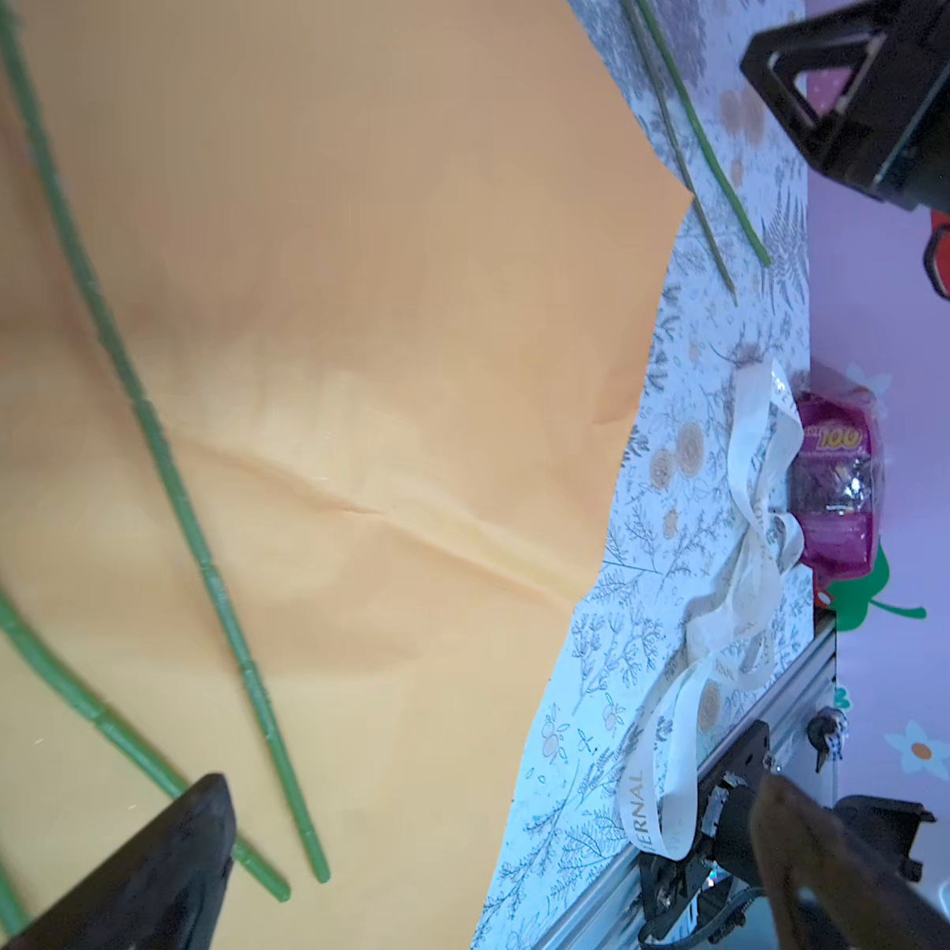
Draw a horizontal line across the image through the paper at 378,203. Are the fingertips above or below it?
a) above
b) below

b

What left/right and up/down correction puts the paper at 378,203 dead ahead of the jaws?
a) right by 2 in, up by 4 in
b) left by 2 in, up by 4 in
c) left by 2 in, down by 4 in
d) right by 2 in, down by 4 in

b

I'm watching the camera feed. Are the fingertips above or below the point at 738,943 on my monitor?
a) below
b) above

b

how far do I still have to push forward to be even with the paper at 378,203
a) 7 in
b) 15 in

a

